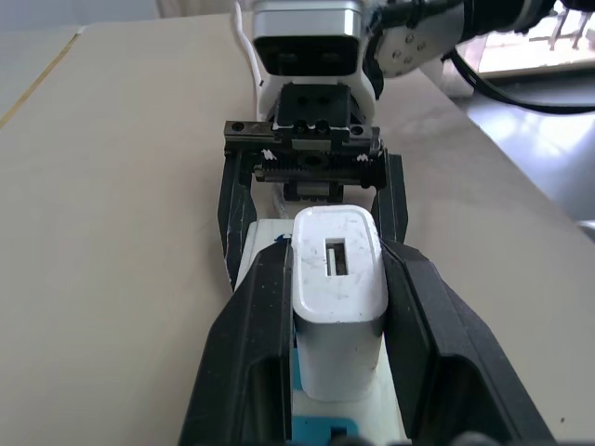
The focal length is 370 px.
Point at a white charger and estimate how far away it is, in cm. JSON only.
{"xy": [337, 297], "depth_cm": 8.4}
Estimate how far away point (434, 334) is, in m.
0.06
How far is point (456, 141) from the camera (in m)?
0.28
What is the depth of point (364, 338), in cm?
8.5
